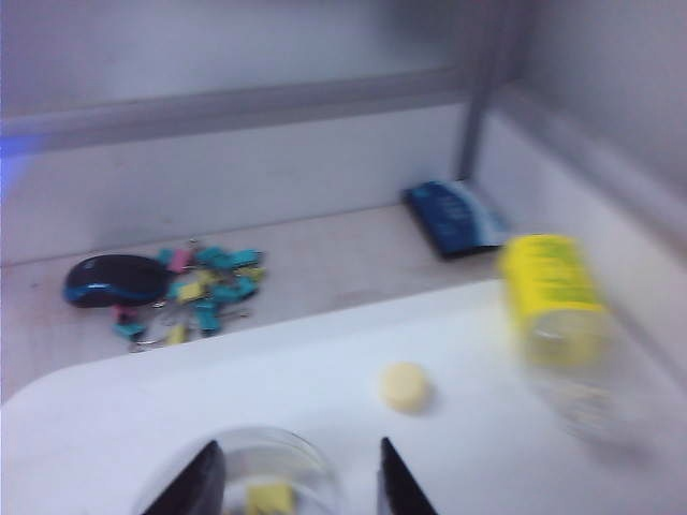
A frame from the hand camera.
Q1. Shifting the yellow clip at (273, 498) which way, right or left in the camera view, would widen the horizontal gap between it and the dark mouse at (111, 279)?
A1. right

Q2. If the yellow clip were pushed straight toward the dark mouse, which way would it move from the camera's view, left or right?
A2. left

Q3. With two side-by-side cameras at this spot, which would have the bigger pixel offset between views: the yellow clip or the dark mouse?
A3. the yellow clip

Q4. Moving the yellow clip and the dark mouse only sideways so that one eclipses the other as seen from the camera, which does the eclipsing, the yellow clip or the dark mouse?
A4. the yellow clip

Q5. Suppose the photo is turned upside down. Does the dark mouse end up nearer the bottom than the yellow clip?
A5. yes

